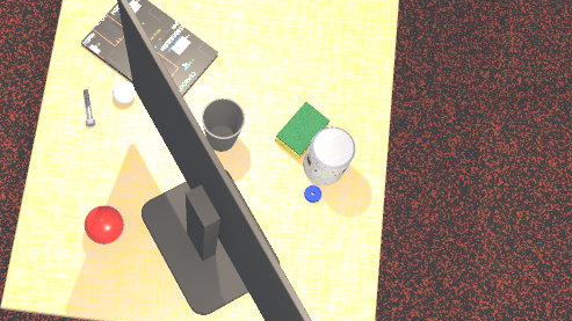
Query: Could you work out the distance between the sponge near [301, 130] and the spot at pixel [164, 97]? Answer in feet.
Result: 1.4
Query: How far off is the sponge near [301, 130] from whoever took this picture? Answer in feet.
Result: 4.6
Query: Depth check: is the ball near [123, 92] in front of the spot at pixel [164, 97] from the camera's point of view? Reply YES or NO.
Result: NO
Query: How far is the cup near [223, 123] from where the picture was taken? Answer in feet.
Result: 4.7
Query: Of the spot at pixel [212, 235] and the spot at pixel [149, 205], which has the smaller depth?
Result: spot at pixel [212, 235]
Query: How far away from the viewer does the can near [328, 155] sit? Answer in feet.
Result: 4.3
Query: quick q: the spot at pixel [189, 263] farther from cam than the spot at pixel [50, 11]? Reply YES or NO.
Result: NO
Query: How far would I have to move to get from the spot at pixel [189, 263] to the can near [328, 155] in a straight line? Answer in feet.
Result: 1.0
